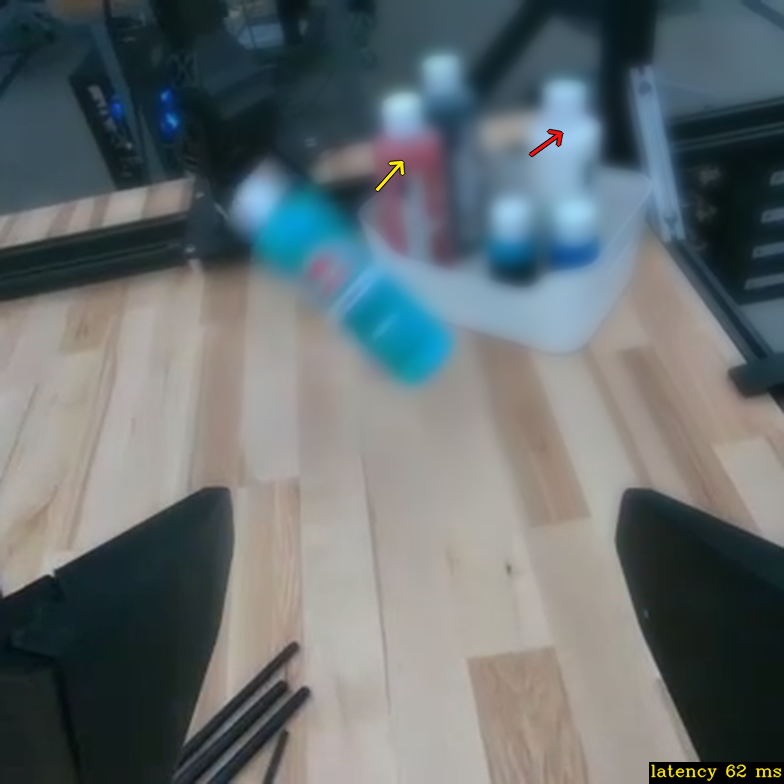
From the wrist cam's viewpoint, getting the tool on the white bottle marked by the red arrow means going up.
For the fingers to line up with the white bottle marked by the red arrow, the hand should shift eleven centimetres right.
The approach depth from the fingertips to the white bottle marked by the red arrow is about forty-one centimetres.
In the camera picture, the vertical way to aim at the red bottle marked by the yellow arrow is up.
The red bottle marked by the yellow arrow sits fifty centimetres from the camera.
